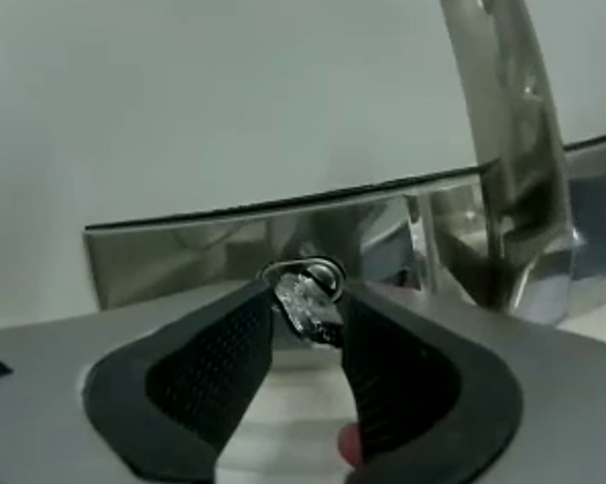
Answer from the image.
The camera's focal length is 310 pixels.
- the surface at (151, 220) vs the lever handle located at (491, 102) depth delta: 93mm.
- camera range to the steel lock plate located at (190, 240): 149mm.
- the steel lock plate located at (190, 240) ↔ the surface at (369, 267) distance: 85mm.
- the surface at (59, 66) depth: 149mm.
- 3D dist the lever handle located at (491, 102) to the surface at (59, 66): 240mm.
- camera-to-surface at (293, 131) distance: 135mm.
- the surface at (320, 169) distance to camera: 137mm.
